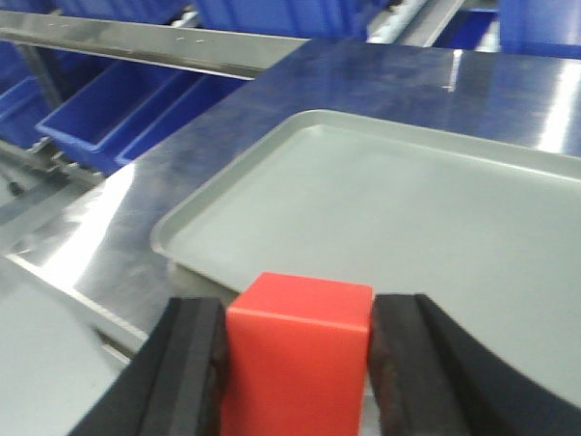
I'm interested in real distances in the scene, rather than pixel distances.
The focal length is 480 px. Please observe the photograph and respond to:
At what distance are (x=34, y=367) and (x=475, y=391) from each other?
1.42 meters

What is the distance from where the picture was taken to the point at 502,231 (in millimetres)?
346

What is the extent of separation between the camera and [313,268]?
36.8cm

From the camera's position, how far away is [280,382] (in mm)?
107

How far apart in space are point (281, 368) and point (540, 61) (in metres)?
0.54

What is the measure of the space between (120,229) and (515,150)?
35.3 centimetres

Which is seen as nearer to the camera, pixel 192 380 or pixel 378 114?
pixel 192 380

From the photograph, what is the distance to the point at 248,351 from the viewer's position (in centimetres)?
10.7

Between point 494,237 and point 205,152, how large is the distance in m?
0.31

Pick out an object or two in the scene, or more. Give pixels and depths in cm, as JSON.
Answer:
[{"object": "red block", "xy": [295, 370], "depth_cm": 10.6}, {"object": "steel table", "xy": [374, 75], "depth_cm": 56.6}, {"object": "grey tray", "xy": [403, 205], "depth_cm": 38.8}]

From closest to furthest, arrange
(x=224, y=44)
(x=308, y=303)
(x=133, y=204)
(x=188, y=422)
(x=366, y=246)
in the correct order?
(x=188, y=422)
(x=308, y=303)
(x=366, y=246)
(x=133, y=204)
(x=224, y=44)

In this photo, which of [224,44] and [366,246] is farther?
[224,44]

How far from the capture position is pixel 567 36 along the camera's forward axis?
1.747 ft

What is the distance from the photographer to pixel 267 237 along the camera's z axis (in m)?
0.40

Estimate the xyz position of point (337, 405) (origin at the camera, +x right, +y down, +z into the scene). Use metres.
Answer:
(0.010, 0.041, 0.106)

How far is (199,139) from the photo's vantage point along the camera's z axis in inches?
21.23

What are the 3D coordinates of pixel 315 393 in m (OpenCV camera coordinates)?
(0.006, 0.038, 0.106)

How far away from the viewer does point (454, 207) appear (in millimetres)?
372
